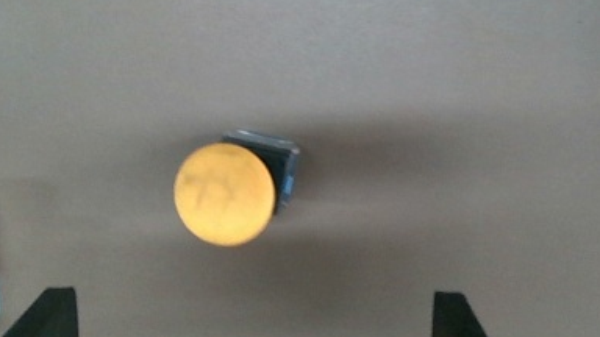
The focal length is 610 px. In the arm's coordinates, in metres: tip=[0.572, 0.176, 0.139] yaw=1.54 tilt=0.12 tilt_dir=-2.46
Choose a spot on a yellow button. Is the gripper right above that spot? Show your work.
Yellow button: pixel (225, 194)
Spot straight below the gripper: (298, 198)
Error right in the image ≈ -0.022 m
Error up in the image ≈ 0.017 m
Image right, in the arm's axes = (cos(yaw), sin(yaw)) = (cos(1.54), sin(1.54)) = (0.031, 1.000)
Image up, in the arm's axes = (-sin(yaw), cos(yaw)) = (-1.000, 0.031)
Move = error right * image right + error up * image up = -0.022 * (0.031, 1.000) + 0.017 * (-1.000, 0.031) = (-0.018, -0.021) m
Goal = tip + move = (0.572, 0.176) + (-0.018, -0.021) = (0.554, 0.155) m
Length of the move = sqrt((-0.018)^2 + (-0.021)^2) = 0.028 m
Lined up (within 0.02 m)? 0.028 >= 0.02, so no
